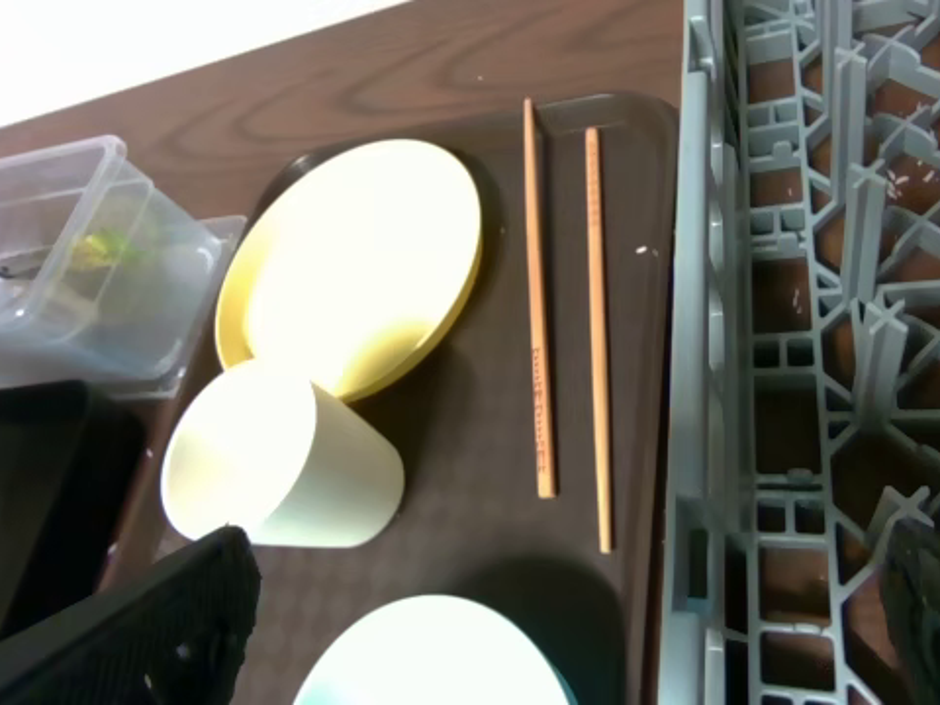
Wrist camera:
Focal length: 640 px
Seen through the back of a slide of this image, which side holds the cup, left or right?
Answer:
Right
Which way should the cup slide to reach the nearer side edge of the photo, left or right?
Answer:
Left
